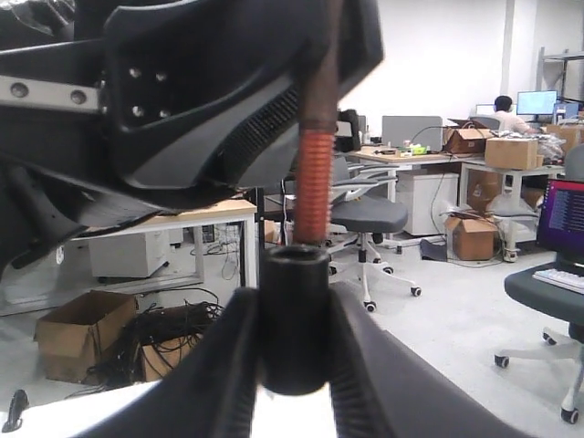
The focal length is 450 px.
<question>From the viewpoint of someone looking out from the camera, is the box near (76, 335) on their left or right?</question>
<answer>left</answer>
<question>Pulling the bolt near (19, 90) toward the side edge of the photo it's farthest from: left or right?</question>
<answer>right</answer>
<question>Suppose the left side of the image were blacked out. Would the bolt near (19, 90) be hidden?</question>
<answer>yes</answer>
